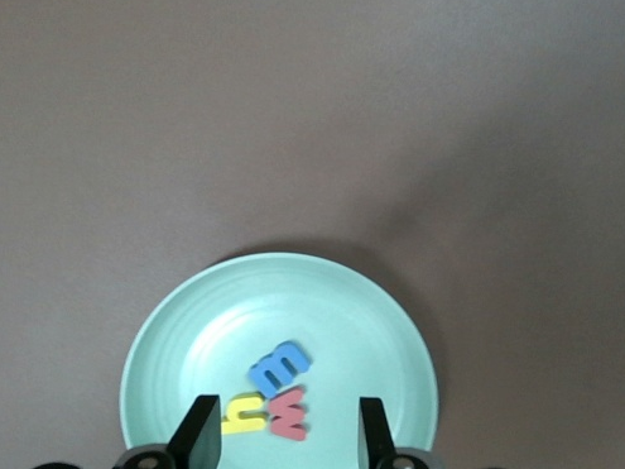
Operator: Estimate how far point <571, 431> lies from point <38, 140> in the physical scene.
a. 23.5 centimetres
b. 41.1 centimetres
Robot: b
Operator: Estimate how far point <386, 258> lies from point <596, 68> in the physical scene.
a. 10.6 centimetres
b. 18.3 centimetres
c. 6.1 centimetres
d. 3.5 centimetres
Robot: b
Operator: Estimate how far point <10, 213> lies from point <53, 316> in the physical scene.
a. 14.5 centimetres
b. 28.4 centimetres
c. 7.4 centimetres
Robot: c
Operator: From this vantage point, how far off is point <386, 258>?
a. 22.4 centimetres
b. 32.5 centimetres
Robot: b
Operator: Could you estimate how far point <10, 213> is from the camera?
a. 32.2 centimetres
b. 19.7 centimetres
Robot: a
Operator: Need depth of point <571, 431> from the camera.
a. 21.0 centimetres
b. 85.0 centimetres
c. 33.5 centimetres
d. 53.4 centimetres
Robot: c
